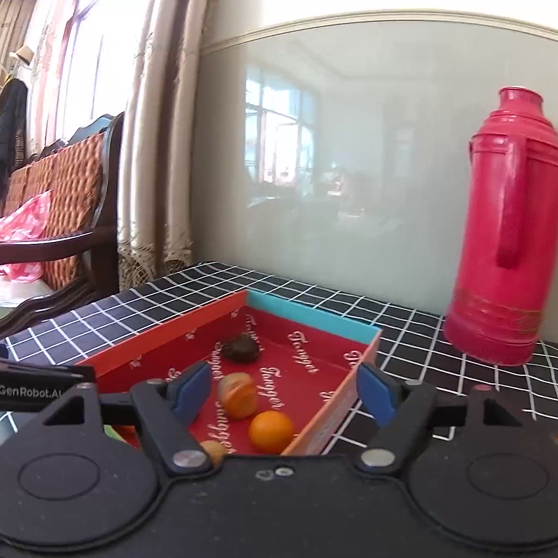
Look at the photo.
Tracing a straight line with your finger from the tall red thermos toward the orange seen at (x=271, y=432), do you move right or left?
left
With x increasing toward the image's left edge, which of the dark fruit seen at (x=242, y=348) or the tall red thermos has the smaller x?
the tall red thermos
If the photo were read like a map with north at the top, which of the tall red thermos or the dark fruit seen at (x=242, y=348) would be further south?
the dark fruit
